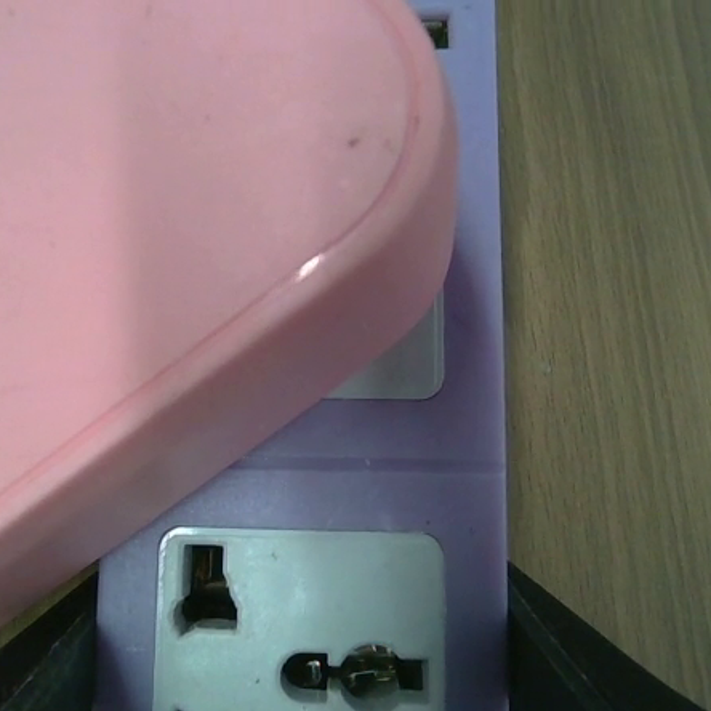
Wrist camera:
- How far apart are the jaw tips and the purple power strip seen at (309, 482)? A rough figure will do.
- 3cm
